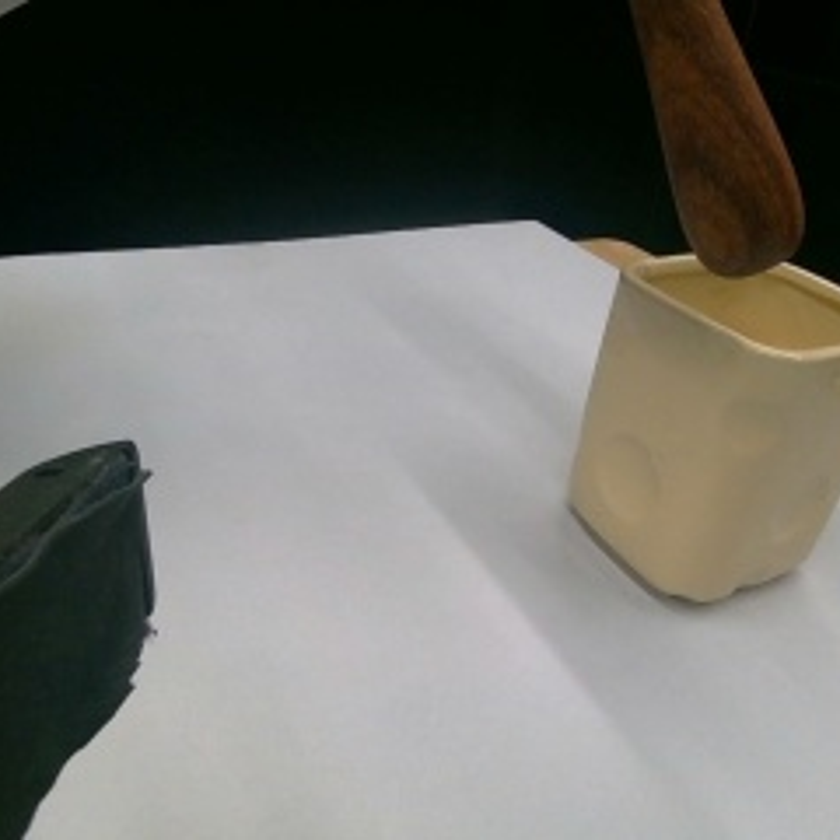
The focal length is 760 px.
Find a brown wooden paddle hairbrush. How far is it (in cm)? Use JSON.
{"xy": [740, 201], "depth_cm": 20.4}
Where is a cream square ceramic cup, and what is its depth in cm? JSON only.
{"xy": [750, 365], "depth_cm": 22.9}
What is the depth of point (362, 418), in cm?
37.3
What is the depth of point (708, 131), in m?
0.200
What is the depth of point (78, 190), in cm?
82.2
